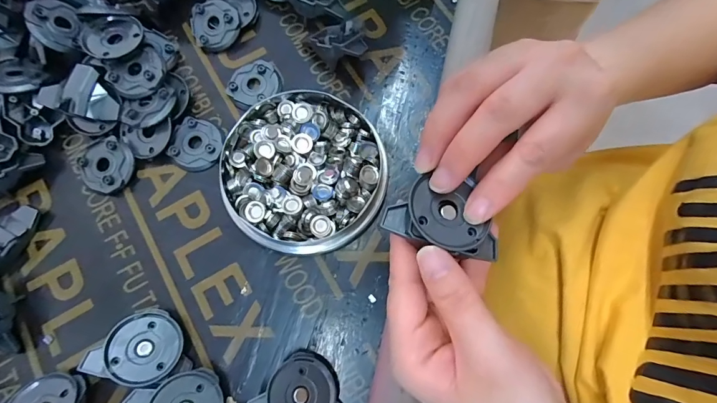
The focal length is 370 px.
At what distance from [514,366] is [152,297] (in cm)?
23.3

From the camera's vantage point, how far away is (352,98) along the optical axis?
297mm

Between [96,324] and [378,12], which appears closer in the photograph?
[96,324]

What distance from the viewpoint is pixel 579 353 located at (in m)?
0.277

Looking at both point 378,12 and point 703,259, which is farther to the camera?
point 378,12

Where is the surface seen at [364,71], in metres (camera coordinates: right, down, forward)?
(0.005, -0.107, 0.304)

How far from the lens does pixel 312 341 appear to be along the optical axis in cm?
25.1

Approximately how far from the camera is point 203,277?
0.857 ft

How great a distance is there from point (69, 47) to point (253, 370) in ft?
0.912

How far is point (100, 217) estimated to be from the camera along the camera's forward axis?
0.893ft

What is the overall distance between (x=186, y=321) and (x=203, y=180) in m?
0.101

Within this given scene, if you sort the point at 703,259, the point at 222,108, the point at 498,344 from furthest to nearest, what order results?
1. the point at 222,108
2. the point at 703,259
3. the point at 498,344

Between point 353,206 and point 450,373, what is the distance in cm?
12.6

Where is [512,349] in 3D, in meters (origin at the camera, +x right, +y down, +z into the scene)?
(0.066, 0.063, 0.158)

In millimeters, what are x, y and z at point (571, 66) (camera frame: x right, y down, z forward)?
(96, -61, 167)

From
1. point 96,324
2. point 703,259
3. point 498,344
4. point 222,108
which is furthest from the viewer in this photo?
point 222,108

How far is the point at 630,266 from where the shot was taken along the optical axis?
27.1 cm

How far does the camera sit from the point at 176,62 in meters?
0.304

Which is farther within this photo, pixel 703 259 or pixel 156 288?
pixel 156 288

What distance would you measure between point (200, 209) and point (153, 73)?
107 millimetres

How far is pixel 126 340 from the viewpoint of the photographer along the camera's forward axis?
0.757 ft

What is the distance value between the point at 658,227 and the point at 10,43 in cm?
51.1

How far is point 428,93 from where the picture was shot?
29.5 centimetres
